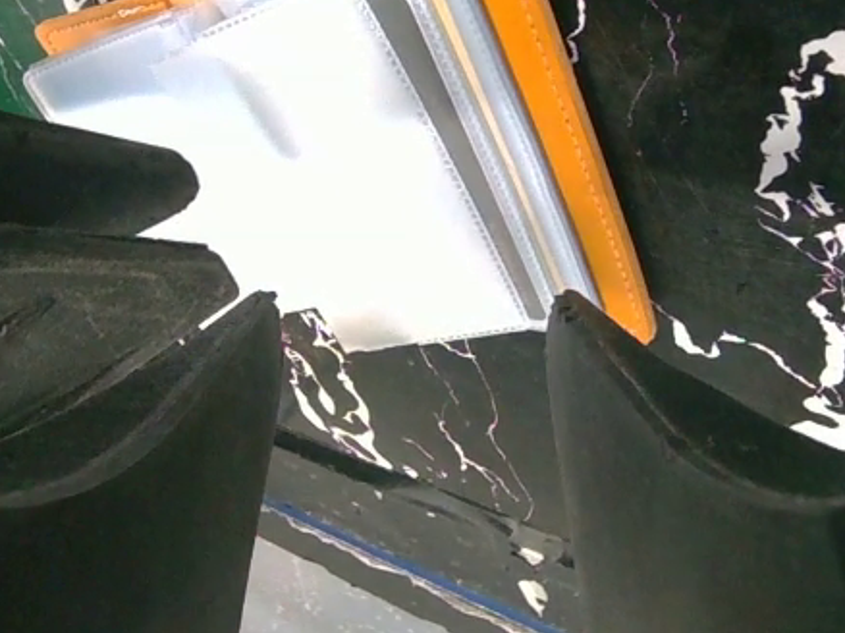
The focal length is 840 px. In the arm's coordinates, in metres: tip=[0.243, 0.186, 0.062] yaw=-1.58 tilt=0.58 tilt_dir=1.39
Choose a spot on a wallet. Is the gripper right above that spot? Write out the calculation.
Wallet: at (344, 68)
Spot straight below the gripper: (510, 181)
Gap right in the picture ≈ -0.038 m
Gap up in the picture ≈ 0.016 m
Picture right, in the arm's axes = (cos(yaw), sin(yaw)) = (cos(-1.58), sin(-1.58)) = (-0.009, -1.000)
Picture up, in the arm's axes = (-sin(yaw), cos(yaw)) = (1.000, -0.009)
Move = gap right × picture right + gap up × picture up = -0.038 × (-0.009, -1.000) + 0.016 × (1.000, -0.009) = (0.016, 0.038) m
Target = tip + move = (0.243, 0.186) + (0.016, 0.038) = (0.259, 0.224) m
Length of the move = √(0.016² + 0.038²) = 0.041 m
Lined up (within 0.02 m)? 0.041 ≥ 0.02, so no
